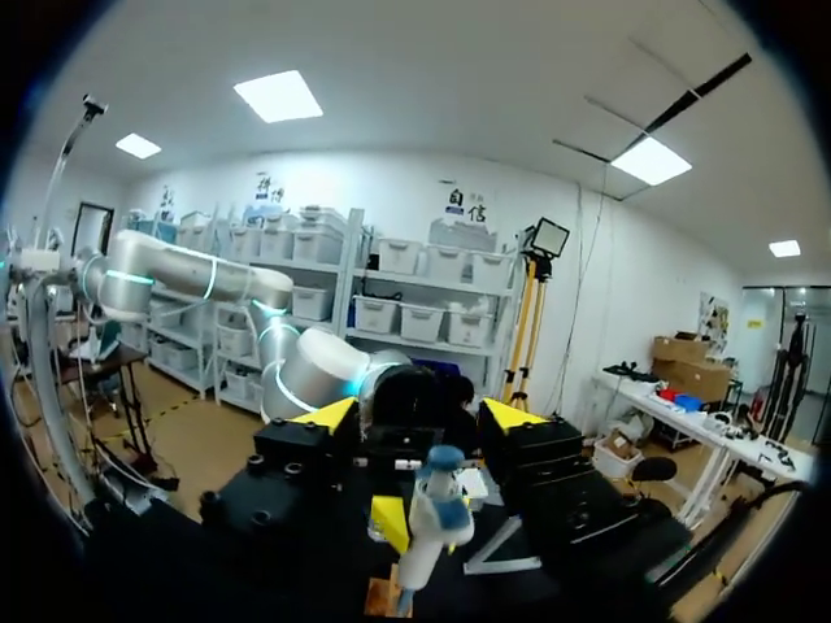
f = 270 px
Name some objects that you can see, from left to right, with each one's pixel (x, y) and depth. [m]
white plastic storage bin: [236, 342]; 1.843 m
white plastic storage bin: [238, 384]; 1.929 m
white plastic storage bin: [246, 240]; 1.853 m
white plastic storage bin: [274, 244]; 1.854 m
white plastic storage bin: [312, 304]; 1.879 m
white plastic storage bin: [321, 244]; 1.858 m
white plastic storage bin: [377, 316]; 1.789 m
yellow object: [387, 512]; 0.134 m
white plastic storage bin: [395, 255]; 1.815 m
white plastic storage bin: [418, 323]; 1.758 m
white plastic storage bin: [444, 264]; 1.850 m
white plastic storage bin: [465, 329]; 1.777 m
white plastic storage bin: [490, 270]; 1.820 m
yellow tripod: [538, 266]; 1.819 m
white plastic storage bin: [604, 460]; 1.601 m

